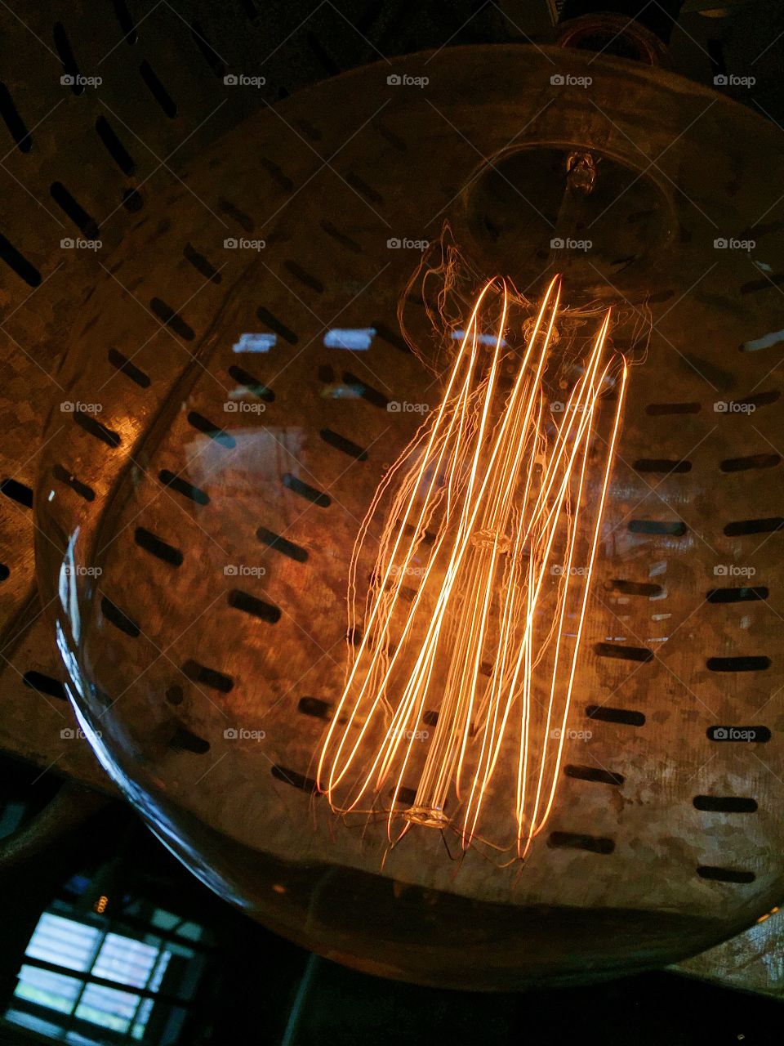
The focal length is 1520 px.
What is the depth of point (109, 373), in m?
0.247
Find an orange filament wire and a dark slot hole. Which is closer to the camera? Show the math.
Orange filament wire: pixel (478, 595), depth ≈ 27.1 cm
Dark slot hole: pixel (67, 55), depth ≈ 31.2 cm
Comparison: 27.1 < 31.2
Closer: orange filament wire
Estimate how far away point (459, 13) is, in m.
0.333
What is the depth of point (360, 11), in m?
0.332
